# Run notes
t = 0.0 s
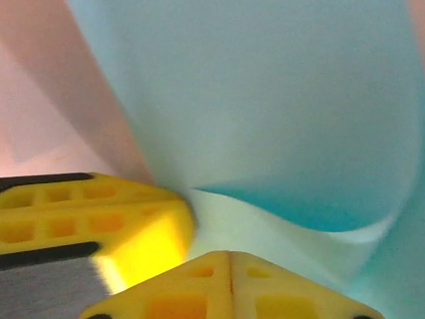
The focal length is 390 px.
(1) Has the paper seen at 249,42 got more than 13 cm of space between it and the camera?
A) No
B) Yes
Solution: A
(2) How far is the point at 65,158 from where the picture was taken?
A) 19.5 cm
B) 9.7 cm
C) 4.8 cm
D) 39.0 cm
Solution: A
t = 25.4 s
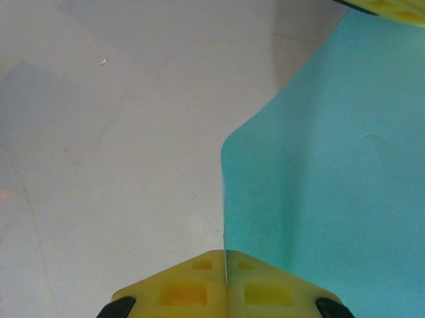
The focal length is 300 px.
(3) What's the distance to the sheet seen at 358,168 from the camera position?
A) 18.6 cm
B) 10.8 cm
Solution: B
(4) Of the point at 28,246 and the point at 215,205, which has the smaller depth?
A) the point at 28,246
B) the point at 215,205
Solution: B
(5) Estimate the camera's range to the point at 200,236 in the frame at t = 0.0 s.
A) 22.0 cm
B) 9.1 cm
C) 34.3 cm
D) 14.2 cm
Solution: D
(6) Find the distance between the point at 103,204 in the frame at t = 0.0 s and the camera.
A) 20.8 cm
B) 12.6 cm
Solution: B
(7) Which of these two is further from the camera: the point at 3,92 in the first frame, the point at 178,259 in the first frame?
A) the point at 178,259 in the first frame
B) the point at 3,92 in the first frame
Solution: B
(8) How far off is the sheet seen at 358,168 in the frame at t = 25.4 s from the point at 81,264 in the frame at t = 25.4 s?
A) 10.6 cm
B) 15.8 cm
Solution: B
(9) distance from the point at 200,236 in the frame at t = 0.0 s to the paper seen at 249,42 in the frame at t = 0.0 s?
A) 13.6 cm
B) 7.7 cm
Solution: B
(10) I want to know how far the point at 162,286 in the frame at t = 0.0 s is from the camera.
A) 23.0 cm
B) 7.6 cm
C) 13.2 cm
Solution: B
